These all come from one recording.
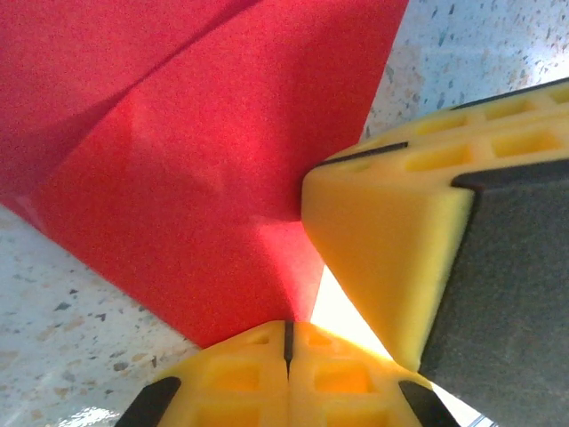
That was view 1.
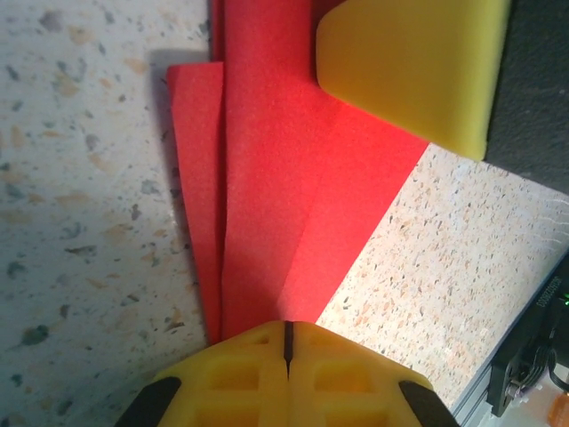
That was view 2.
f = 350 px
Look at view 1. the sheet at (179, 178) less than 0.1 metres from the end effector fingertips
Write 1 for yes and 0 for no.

1

